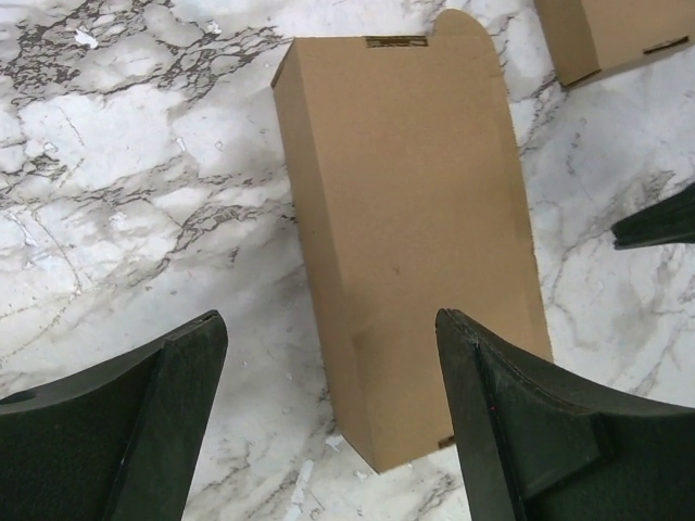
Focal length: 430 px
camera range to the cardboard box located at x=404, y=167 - 181 millimeters
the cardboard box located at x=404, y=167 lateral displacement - right: 30 millimeters
